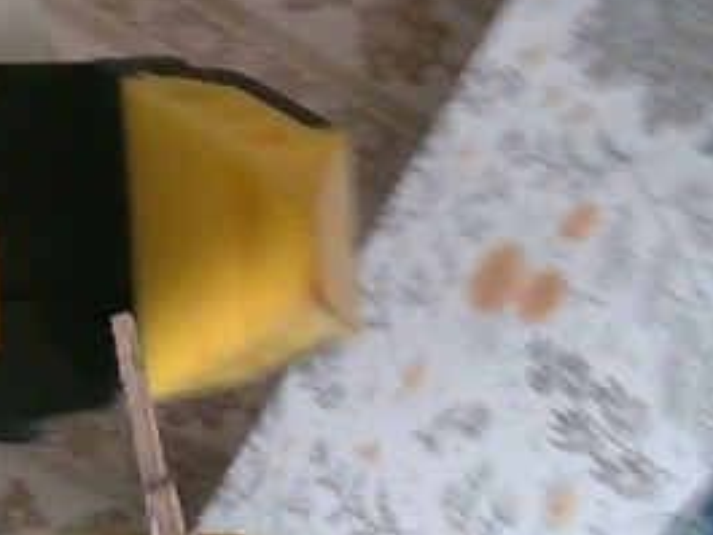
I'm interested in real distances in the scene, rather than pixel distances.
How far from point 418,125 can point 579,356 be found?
0.32 m

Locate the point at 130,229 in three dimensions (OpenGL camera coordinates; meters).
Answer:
(-0.044, 0.007, -0.201)

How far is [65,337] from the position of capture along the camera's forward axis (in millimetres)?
195

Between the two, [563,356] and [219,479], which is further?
[219,479]

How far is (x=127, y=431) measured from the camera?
737 millimetres

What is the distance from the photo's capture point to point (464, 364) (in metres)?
0.54

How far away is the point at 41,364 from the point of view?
192 millimetres

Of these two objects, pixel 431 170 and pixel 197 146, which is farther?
pixel 431 170

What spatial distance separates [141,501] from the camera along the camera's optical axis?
756mm

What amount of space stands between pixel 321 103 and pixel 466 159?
0.14m

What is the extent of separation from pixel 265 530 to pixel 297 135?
49.4 centimetres

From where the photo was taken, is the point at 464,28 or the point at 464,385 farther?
the point at 464,28

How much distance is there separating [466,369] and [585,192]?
0.10 metres

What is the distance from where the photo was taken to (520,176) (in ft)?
1.87

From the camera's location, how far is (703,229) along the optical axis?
44.4cm

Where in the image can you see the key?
[157, 453]

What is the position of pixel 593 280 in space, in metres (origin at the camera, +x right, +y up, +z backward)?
(0.101, -0.005, -0.485)

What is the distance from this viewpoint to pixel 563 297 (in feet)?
1.63
